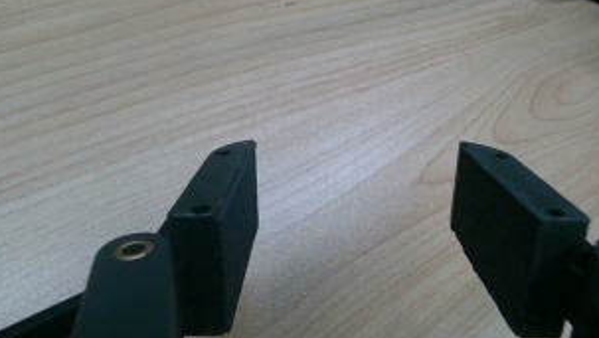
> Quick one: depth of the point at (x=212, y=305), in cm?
roughly 7.3 cm
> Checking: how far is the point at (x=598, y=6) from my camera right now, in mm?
roughly 265 mm
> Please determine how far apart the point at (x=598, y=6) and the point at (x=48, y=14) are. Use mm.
roughly 310 mm
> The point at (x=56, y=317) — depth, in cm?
roughly 6.3 cm
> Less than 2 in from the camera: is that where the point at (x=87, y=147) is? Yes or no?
no
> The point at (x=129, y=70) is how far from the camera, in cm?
roughly 15.9 cm
